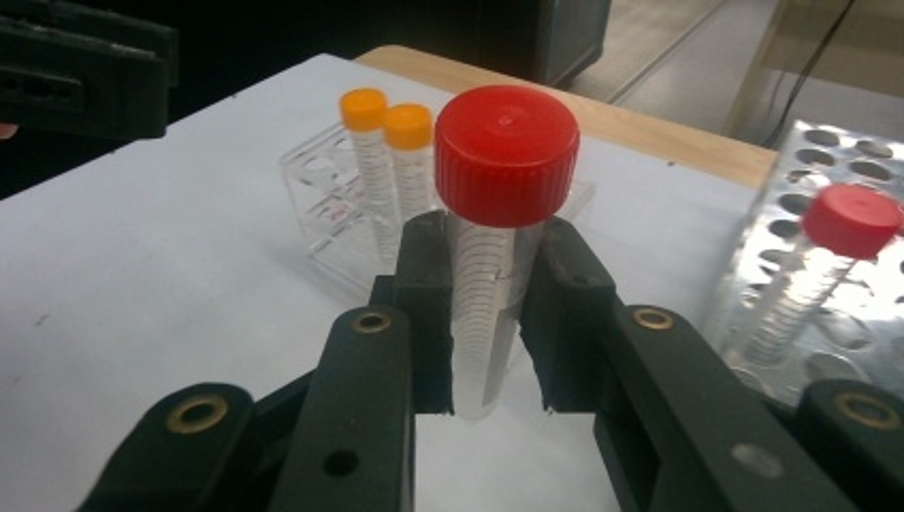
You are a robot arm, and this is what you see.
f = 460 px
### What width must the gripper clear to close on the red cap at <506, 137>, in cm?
2.0

